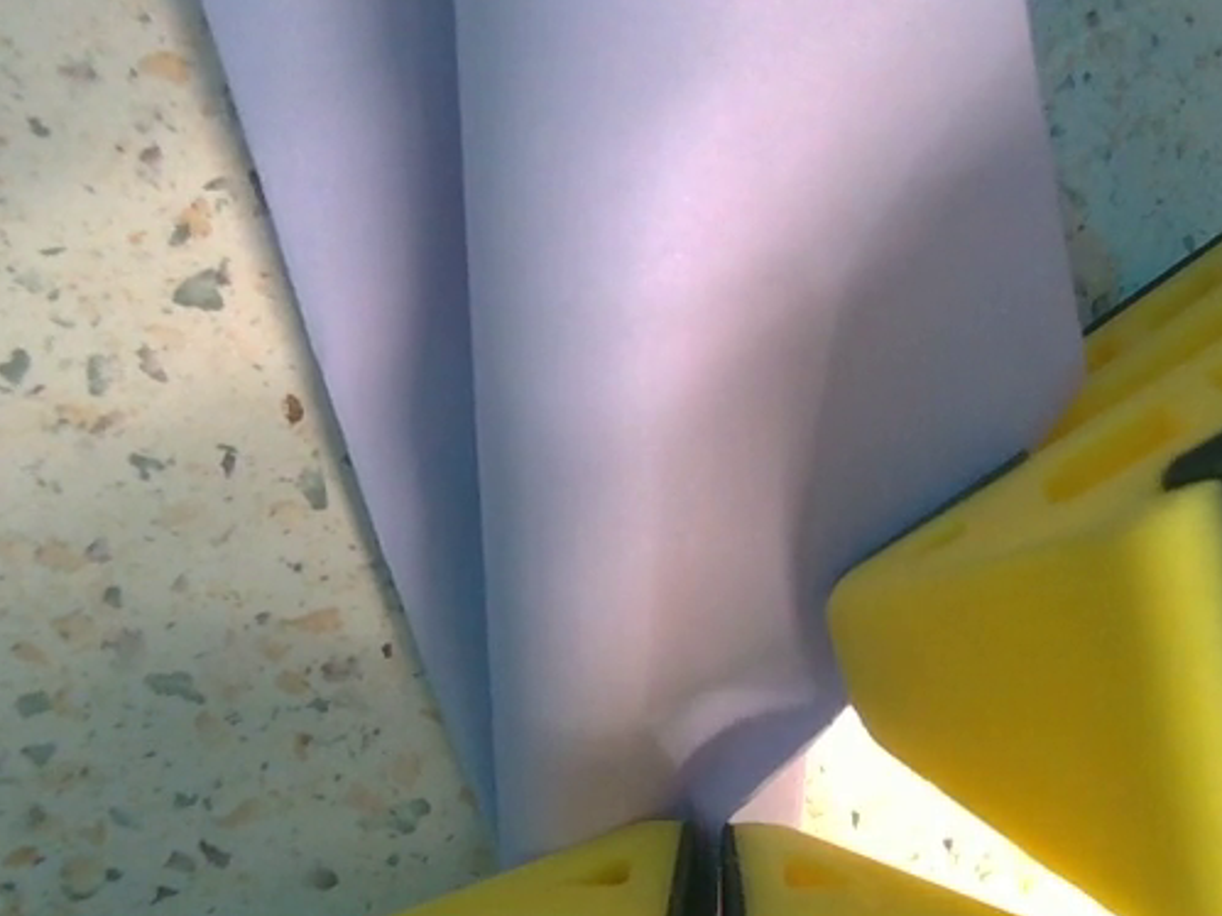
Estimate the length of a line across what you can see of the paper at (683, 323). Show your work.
Real span ≈ 6.4 cm
Edge pixels: (333, 401), (1060, 241)
Apparent span = √((1060 − 333)² + (401 − 241)²) = 744 px
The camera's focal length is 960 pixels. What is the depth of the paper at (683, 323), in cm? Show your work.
Depth = focal length × real span ÷ apparent span = 960 × 6.4 ÷ 744 = 8.3 cm
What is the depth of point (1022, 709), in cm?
6.6
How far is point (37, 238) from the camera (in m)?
0.073
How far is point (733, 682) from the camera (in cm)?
8.7
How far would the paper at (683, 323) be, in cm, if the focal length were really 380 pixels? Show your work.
Depth = focal length × real span ÷ apparent span = 380 × 6.4 ÷ 744 = 3.3 cm
